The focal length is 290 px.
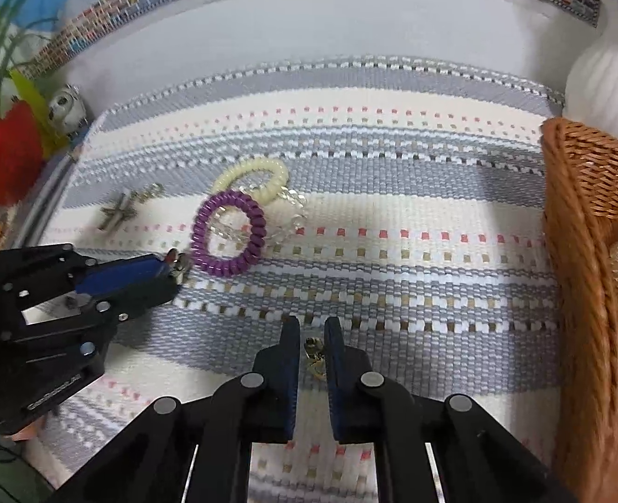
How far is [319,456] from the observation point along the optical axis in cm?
11.5

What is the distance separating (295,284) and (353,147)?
0.11 meters

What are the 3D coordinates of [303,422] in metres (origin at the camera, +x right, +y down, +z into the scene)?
(-0.003, 0.086, 0.125)

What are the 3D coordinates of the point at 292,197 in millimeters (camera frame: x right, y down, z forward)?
(-11, -37, 192)

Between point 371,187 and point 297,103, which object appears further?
point 297,103

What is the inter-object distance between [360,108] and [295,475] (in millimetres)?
267

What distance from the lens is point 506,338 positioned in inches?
4.91

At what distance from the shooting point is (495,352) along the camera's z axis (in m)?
0.12

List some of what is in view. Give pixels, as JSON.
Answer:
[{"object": "wicker basket", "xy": [601, 231]}, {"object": "small gold earring", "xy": [316, 359]}]

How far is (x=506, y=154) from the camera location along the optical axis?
0.599ft

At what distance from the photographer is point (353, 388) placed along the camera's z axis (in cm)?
7.8

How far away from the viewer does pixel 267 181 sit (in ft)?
0.67

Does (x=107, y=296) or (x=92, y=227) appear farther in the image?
(x=92, y=227)

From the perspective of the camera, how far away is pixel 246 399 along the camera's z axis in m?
0.07

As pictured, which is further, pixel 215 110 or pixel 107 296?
pixel 215 110

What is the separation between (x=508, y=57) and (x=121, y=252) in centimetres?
43.5

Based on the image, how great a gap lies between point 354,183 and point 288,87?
13.9 cm

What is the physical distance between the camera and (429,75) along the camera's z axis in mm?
229
